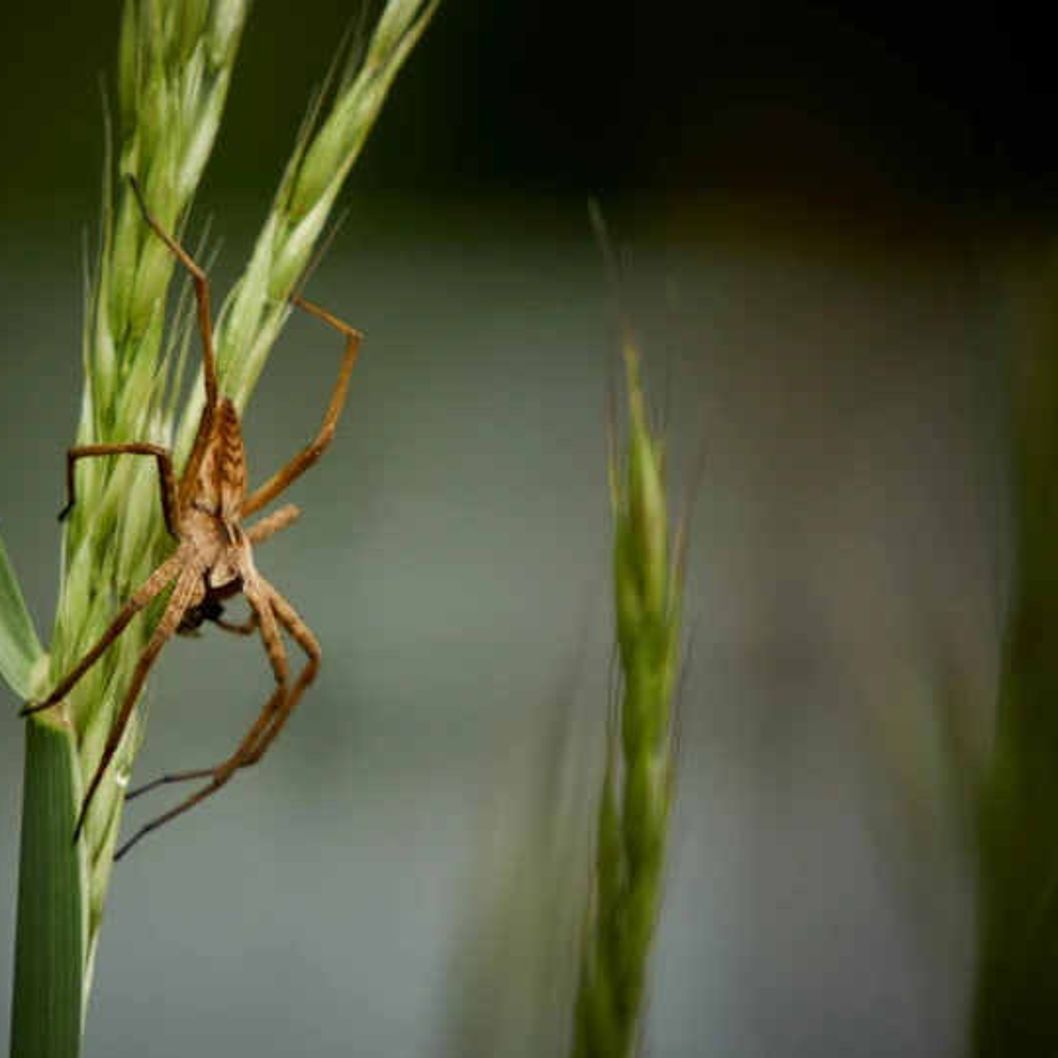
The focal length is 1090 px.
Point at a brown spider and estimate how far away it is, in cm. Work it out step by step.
Pixel: (208, 555)
Edges: (138, 185), (179, 814)
Apparent size = √((179 − 138)² + (814 − 185)²) = 630 px
Physical size ≈ 3.8 cm
Distance = focal length × physical size ÷ apparent size = 1090 × 3.8 ÷ 630 = 6.6 cm
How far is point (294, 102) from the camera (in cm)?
8.4
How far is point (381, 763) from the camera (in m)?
0.090
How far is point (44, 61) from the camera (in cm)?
8.5
